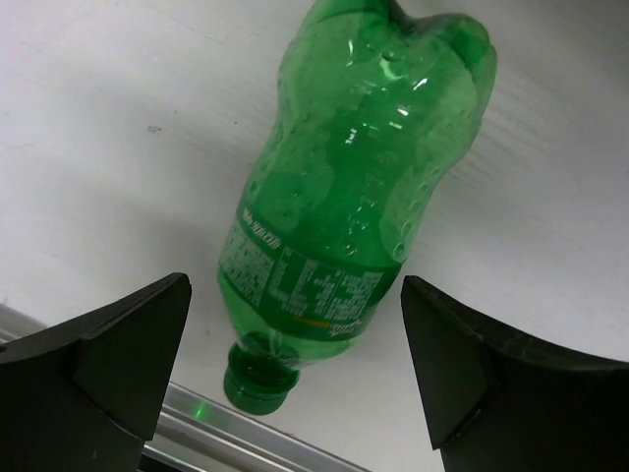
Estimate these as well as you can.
Along the approach direction, how far is the green bottle at (385, 88) past the fingertips?
A: 2.0 centimeters
B: 0.9 centimeters
B
Check whether the end effector's approach axis comes within 4 centimeters of the green bottle at (385, 88).
A: Yes
B: No
B
